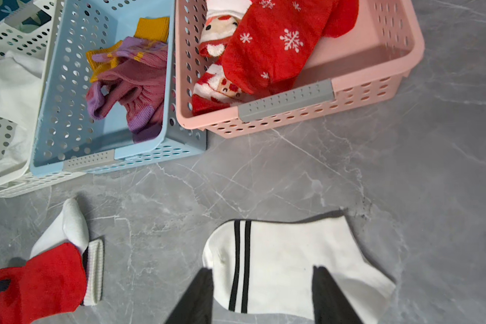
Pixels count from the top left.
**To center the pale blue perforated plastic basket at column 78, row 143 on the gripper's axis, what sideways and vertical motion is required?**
25.6 cm to the left, 7.4 cm down

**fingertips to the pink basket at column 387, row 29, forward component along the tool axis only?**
19.3 cm

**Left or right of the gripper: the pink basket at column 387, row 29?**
right

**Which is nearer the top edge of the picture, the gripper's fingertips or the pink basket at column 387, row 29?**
the pink basket at column 387, row 29

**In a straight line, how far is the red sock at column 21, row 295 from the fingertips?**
43.2 cm

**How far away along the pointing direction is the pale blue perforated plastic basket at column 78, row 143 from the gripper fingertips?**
25.0 cm

